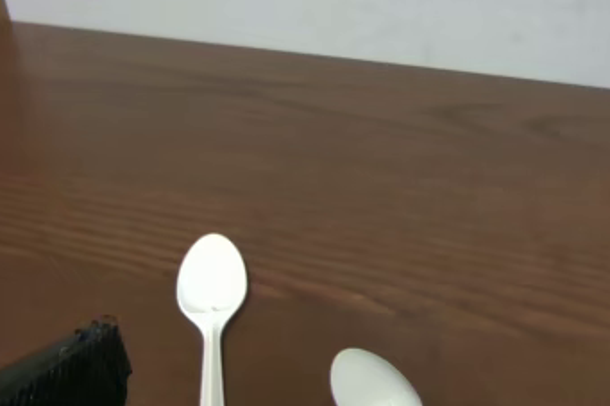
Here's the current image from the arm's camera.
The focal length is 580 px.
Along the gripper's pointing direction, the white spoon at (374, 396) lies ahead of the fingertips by 12 cm.
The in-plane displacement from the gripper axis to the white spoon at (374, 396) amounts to 1 cm left and 15 cm down.
